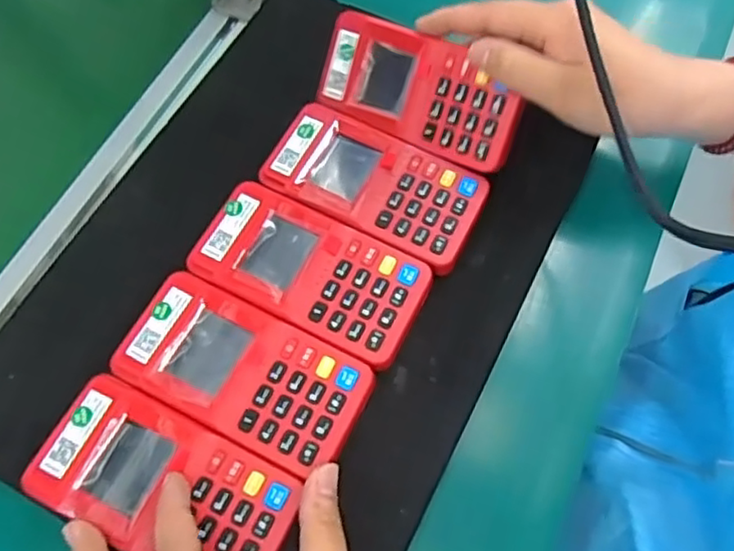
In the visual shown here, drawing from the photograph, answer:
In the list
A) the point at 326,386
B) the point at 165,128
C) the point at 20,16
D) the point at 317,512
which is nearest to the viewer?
the point at 317,512

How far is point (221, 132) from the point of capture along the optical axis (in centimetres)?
41.6

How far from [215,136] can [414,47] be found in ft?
0.471

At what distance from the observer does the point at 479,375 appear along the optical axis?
1.098 ft

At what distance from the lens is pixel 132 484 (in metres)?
0.311

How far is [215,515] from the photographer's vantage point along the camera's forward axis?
30.3 cm

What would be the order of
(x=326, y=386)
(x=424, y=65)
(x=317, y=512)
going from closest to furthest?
(x=317, y=512) < (x=326, y=386) < (x=424, y=65)

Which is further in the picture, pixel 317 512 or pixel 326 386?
pixel 326 386

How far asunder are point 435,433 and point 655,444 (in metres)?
0.127

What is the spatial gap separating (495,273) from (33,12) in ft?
2.162

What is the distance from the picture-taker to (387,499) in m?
0.315

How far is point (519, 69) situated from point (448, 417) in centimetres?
18.2

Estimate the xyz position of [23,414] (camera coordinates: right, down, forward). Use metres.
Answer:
(-0.177, 0.071, 0.351)

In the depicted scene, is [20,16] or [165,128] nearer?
[165,128]

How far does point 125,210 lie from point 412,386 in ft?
0.677

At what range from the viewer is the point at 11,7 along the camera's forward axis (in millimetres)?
729

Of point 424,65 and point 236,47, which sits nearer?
point 424,65

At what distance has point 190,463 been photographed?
31.2 centimetres

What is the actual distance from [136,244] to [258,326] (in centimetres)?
11.7

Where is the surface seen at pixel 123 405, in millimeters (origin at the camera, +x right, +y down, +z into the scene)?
(-116, 62, 322)

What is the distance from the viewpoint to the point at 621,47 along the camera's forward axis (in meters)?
0.310

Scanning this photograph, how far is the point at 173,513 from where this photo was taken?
276 mm

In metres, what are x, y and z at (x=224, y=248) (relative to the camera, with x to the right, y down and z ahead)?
(-0.075, -0.015, 0.348)
